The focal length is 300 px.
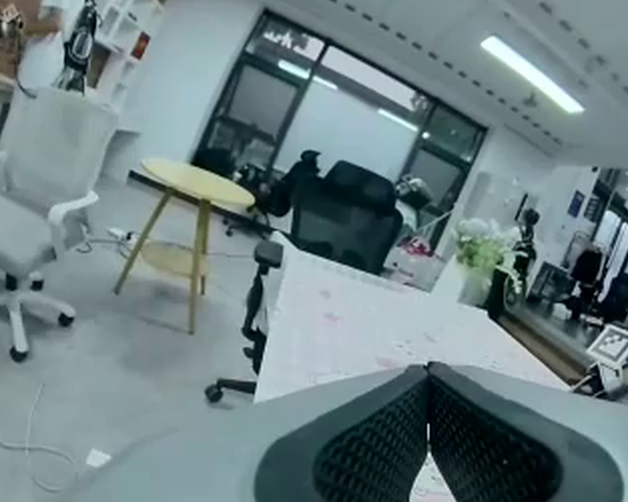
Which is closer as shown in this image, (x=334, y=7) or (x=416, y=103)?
(x=334, y=7)

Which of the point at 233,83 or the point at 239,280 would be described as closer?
the point at 239,280

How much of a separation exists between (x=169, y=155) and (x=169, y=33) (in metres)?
1.444

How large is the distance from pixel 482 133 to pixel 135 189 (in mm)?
4536

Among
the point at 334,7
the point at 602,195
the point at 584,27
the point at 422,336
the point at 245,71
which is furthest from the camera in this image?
the point at 602,195

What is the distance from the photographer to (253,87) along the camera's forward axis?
3.638 metres

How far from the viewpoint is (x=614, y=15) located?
1010 millimetres

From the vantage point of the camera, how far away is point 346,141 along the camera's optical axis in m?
3.805

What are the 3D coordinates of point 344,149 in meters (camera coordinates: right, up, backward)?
(0.348, 1.313, -3.837)

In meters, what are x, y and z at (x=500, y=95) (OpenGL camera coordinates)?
(2.369, 2.091, -3.170)

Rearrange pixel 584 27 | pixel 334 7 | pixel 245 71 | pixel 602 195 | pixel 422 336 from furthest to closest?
pixel 602 195 > pixel 245 71 > pixel 334 7 > pixel 584 27 > pixel 422 336

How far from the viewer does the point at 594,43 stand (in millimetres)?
1368

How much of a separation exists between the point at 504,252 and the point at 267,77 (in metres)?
3.844

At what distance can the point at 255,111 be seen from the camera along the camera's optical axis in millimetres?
3722

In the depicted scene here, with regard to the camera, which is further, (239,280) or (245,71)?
(245,71)

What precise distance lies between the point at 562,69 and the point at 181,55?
165.04 inches

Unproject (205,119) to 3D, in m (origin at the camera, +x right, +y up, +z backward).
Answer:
(-1.354, 1.509, -3.541)

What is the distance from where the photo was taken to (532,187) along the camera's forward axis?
3746mm

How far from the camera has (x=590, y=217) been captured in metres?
4.098

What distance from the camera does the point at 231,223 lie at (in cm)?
363.7

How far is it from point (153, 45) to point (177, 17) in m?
0.432

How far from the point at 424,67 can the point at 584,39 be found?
2074 mm

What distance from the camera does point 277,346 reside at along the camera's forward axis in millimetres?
472
